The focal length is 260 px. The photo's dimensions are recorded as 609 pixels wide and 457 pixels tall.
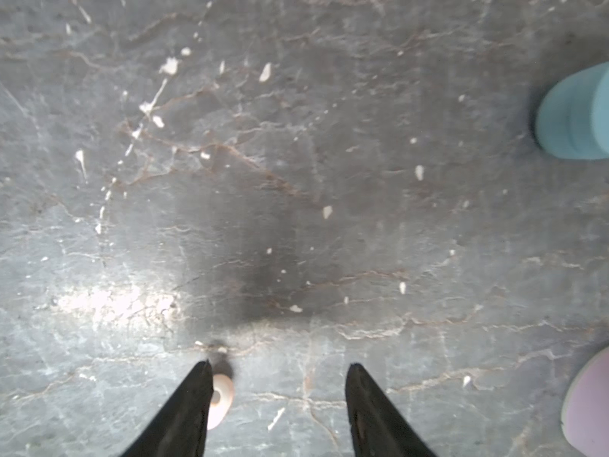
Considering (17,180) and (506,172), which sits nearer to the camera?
(17,180)

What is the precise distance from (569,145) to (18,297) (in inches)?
10.12

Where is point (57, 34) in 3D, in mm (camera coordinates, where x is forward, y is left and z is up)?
(83, 88, 64)

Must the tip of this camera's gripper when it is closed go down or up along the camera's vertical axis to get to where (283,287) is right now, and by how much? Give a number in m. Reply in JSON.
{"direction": "up", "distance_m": 0.024}

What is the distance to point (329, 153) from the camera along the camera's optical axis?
0.386 ft

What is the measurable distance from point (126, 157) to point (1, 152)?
0.138 feet

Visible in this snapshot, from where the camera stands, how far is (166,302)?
0.110 metres

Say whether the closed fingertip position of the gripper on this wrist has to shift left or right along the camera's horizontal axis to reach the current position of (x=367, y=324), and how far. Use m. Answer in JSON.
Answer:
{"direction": "right", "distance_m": 0.040}

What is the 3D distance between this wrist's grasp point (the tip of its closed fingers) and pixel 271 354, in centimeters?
3.6

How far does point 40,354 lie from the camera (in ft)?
0.326

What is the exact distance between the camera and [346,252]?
0.424 feet

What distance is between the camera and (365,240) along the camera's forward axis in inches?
5.14

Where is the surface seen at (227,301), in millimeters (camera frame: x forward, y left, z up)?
(117, 37, -32)

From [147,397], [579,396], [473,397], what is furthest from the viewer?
[579,396]

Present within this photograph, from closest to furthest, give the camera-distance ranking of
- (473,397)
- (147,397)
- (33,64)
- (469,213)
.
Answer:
1. (33,64)
2. (147,397)
3. (469,213)
4. (473,397)

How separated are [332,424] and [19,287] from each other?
0.532 feet

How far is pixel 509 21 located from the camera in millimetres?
130

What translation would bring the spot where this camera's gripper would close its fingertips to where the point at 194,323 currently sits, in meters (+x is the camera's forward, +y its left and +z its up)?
(0.020, 0.044, 0.010)

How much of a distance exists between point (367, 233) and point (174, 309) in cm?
9.7

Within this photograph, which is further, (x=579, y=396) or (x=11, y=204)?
(x=579, y=396)

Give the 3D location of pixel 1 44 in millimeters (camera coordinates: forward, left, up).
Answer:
(80, 105, 59)

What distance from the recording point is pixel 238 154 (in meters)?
0.107

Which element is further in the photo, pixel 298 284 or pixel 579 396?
pixel 579 396

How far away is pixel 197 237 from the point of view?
108 millimetres

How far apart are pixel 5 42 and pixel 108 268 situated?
8.2 cm

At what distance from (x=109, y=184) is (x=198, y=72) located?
0.055 meters

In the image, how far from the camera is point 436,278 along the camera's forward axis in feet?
0.480
